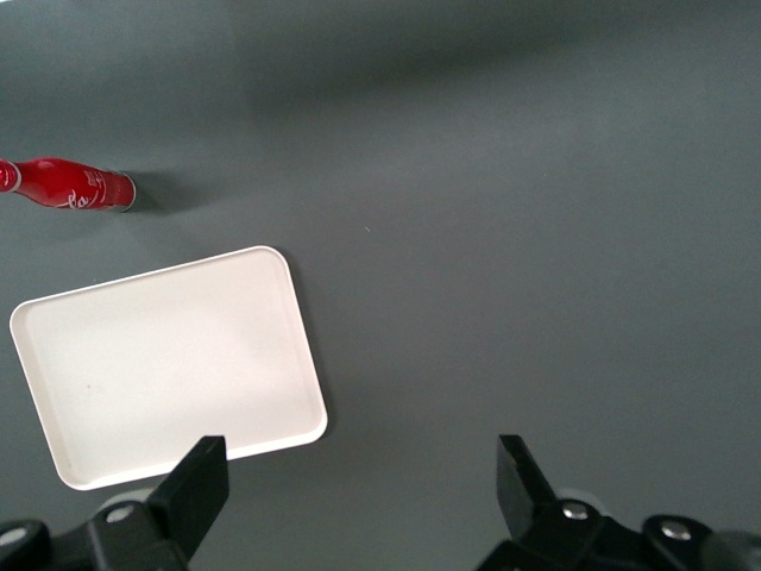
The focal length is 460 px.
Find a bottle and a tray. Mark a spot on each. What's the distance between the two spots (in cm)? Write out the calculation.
Bottle: at (65, 187), depth ≈ 47.1 cm
Tray: at (167, 356), depth ≈ 60.5 cm
Offset across the image ≈ 20.0 cm
Depth offset = 60.5 - 47.1 = 13.4 cm
Total distance = √(offset across the image² + depth offset²) = √(20.0² + 13.4²) = 24.1 cm
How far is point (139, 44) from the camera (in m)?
0.56
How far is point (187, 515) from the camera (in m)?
0.11
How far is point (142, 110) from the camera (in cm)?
57.1
